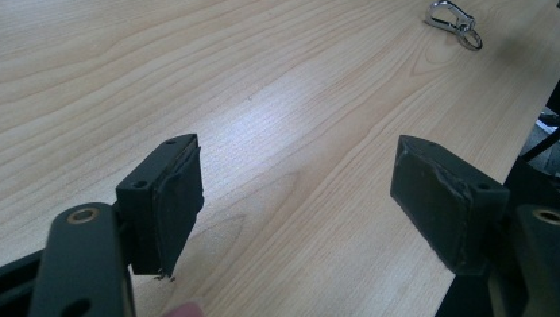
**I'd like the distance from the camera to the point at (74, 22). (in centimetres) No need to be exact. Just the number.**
17

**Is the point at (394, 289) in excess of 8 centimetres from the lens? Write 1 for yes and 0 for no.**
1

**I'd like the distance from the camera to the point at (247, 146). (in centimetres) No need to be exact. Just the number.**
16

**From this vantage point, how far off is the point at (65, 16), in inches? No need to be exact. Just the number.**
7

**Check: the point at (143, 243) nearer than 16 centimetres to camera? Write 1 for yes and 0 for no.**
1

